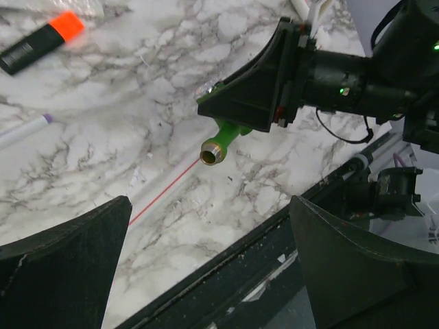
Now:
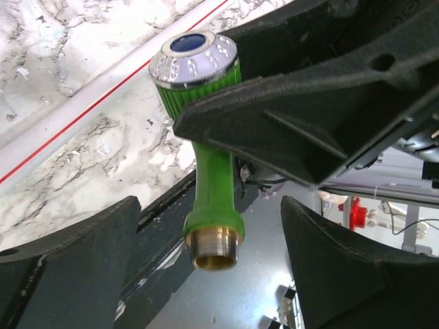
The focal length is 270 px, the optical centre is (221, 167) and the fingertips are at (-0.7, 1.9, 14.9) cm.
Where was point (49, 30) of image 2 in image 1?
[163, 129]
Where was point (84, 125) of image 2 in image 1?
[182, 182]
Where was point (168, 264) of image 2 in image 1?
[253, 298]
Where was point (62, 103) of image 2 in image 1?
[170, 170]
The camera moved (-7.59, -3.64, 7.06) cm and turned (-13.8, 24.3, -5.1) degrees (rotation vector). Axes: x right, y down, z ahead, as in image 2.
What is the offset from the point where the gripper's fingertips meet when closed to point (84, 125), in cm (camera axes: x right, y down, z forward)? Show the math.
In image 1: (182, 182)
Lens distortion: small
Corrected for the turn = (182, 182) rotated by (13.8, -24.3, 5.1) degrees = (48, 102)
Disparity in x = 48 - 84 = -36 px
Pixels from centre = 48 - 221 = -173 px
Depth = (focal length × move right - pixels from centre × move ahead) / disparity = (270 × (-7.59) - (-173) × 7.06) / (-36) = (-2049.3 - (-1221.38)) / (-36) = -827.92 / (-36) = 23.0 cm
Right of the camera ≈ -11.8 cm
Down from the camera ≈ -3.7 cm
Offset = (right, down, depth) - fingertips = (-11.8, -3.7, 23.0) - (-0.7, 1.9, 14.9) = (-11.1, -5.6, 8.1) cm
Between the fingers? no
